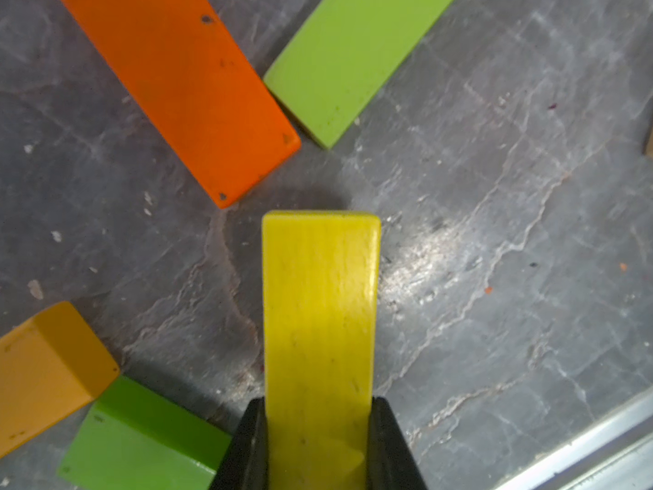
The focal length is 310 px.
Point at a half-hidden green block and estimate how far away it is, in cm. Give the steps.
Pixel: (374, 16)
Edges: (322, 0), (399, 64)
Span in pixels = √((399 - 322)² + (64 - 0)²) = 100 px
Real span ≈ 2.4 cm
Depth = focal length · real span / span in pixels = 310 · 2.4 / 100 = 7.4 cm
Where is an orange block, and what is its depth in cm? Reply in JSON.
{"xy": [47, 367], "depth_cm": 8.8}
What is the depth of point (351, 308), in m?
0.076
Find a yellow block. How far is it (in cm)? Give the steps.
Pixel: (319, 247)
Edges: (266, 369), (372, 369)
Span in pixels = 372 - 266 = 106 px
Real span ≈ 2.7 cm
Depth = focal length · real span / span in pixels = 310 · 2.7 / 106 = 7.9 cm
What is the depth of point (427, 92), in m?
0.091
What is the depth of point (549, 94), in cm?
9.2
